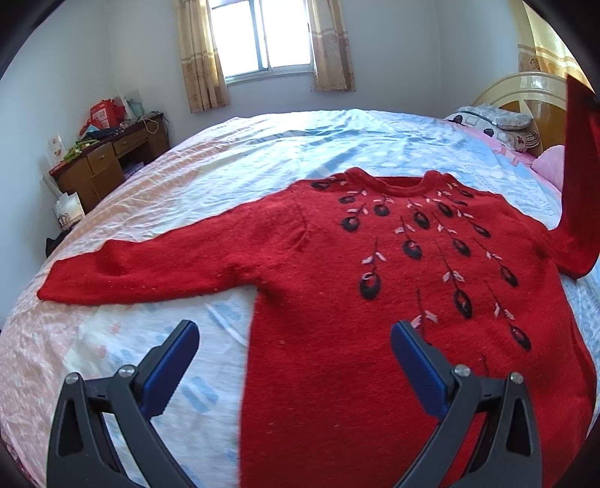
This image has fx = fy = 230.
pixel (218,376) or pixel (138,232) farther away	pixel (138,232)
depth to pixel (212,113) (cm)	176
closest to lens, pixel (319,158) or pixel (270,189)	pixel (270,189)
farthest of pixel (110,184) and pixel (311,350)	pixel (110,184)
